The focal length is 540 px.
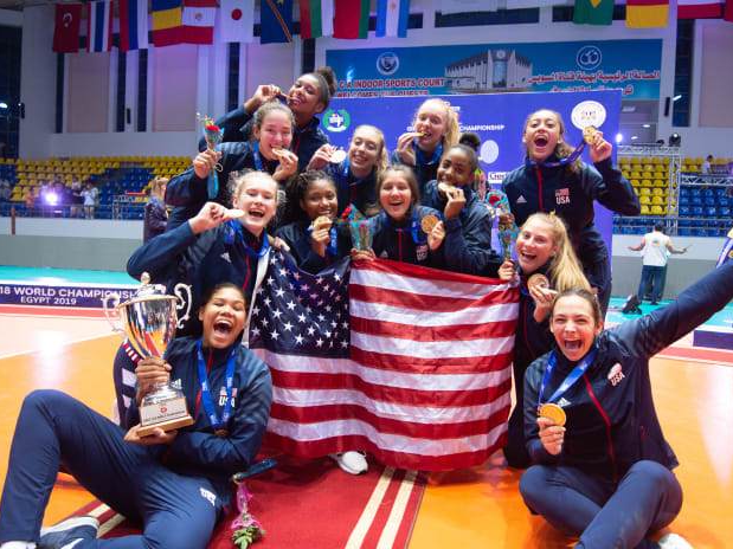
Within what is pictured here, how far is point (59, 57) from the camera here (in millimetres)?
22995

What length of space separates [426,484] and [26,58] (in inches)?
1023

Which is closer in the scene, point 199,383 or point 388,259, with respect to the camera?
point 199,383

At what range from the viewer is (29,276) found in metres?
14.6

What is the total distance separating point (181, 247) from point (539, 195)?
2.33m

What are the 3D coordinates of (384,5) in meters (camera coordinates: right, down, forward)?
(0.58, -8.54, 16.96)

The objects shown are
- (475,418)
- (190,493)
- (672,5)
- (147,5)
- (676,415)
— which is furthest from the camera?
(147,5)

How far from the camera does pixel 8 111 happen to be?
79.9 feet

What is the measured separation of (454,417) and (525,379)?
64cm

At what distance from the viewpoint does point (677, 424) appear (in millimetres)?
4198

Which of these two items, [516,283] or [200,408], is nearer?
[200,408]

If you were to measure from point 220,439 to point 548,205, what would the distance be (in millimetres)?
2550

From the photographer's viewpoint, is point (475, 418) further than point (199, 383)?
Yes

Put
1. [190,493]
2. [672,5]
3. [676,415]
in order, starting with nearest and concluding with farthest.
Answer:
[190,493]
[676,415]
[672,5]

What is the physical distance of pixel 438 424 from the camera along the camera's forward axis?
310cm

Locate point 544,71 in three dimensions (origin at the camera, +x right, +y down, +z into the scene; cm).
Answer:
(591, -675, 1754)

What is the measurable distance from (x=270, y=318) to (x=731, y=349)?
6852 mm

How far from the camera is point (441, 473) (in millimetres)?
3268

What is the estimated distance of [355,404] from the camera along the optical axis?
11.1 ft

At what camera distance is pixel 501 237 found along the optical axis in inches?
131

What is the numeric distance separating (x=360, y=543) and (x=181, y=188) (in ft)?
7.59

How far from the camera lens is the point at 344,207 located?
3.86m

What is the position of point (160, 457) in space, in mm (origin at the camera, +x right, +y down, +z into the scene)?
(-924, 824, 2453)
